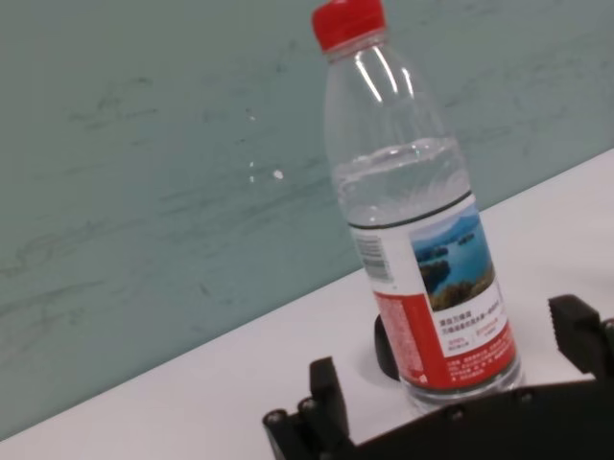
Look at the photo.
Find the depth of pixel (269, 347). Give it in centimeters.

49.2

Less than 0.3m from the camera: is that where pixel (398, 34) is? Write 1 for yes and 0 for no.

0

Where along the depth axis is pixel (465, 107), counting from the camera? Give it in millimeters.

630

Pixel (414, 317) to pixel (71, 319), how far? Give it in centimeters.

34.0

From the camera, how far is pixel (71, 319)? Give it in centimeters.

49.7

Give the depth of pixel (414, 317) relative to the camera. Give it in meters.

0.276

